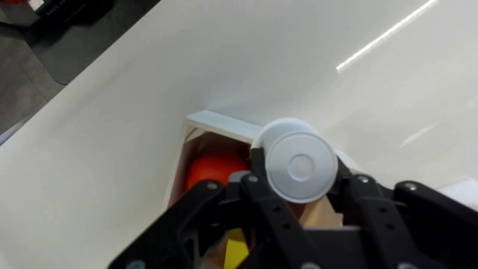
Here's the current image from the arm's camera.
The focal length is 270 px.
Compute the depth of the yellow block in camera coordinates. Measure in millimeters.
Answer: about 242 mm
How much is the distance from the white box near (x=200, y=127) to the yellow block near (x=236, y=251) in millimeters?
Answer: about 120 mm
